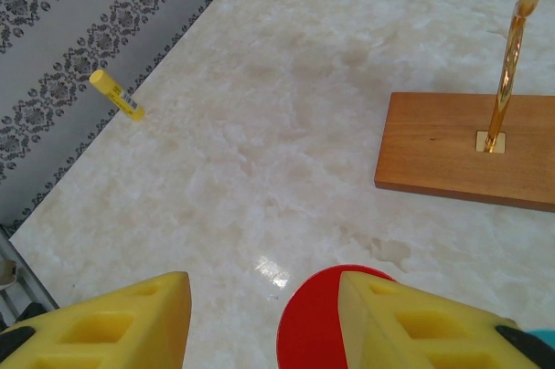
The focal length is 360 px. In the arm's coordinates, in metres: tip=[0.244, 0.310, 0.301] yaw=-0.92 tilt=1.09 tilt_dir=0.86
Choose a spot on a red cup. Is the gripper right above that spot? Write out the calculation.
Red cup: pixel (326, 332)
Spot straight below the gripper: (383, 363)
Gap right in the picture ≈ -0.014 m
Gap up in the picture ≈ 0.007 m
Picture right, in the arm's axes = (cos(yaw), sin(yaw)) = (cos(-0.92), sin(-0.92)) = (0.606, -0.796)
Picture up, in the arm's axes = (-sin(yaw), cos(yaw)) = (0.796, 0.606)
Move = gap right · picture right + gap up · picture up = -0.014 · (0.606, -0.796) + 0.007 · (0.796, 0.606) = (-0.003, 0.015) m
Target = tip + move = (0.244, 0.310) + (-0.003, 0.015) = (0.241, 0.325) m
Distance to move = √((-0.003)² + 0.015²) = 0.015 m
Lined up (within 0.02 m)? 0.015 < 0.02, so yes
